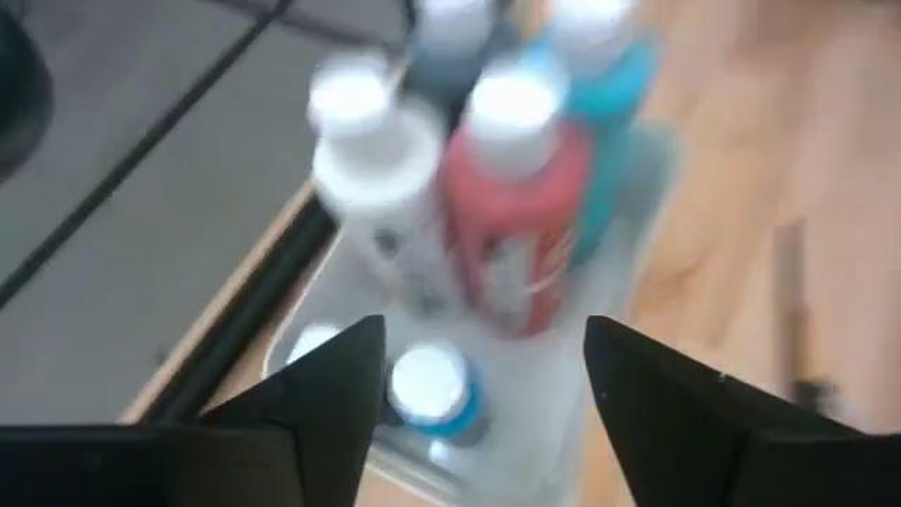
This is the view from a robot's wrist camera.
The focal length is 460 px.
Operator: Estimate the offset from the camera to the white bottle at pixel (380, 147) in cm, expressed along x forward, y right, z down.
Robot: (15.1, -2.4, -3.7)
